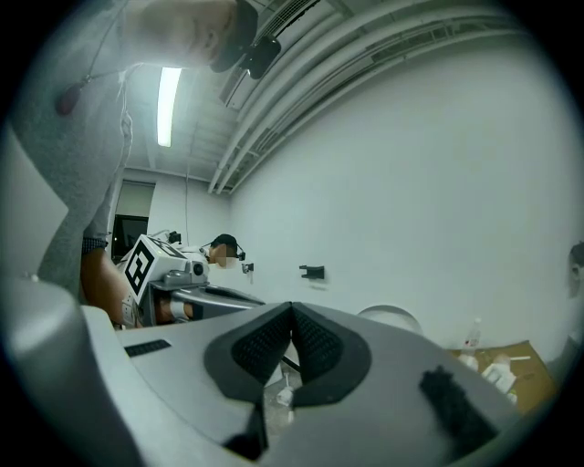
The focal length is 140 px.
| Euclidean distance the spot at (x=380, y=144) to the spot at (x=176, y=171) (centimeters) | 316.5 |
| the spot at (x=307, y=225) depth value (centimeters) | 111.5 |
| straight-line distance the spot at (x=348, y=113) to the spot at (x=382, y=141) (centimeters) | 44.0 |
| the spot at (x=382, y=141) range from camera (centimeters) | 69.0 |
| farther item, the spot at (x=176, y=171) vs the spot at (x=348, y=113) | spot at (x=176, y=171) |
| the spot at (x=192, y=240) distance to camera (centimeters) | 218.1 |
